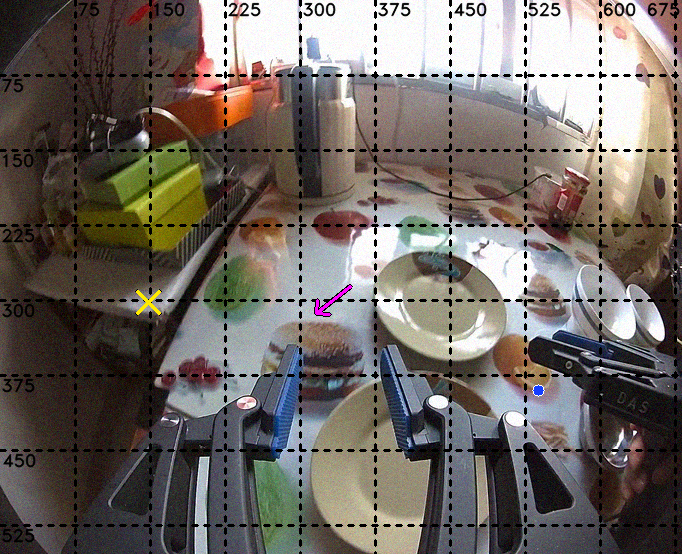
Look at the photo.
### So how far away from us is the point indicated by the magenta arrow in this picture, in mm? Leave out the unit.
270

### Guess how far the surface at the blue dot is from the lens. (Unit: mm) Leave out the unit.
192

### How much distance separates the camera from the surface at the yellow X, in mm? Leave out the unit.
281

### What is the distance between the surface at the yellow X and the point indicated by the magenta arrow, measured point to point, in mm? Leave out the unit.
229

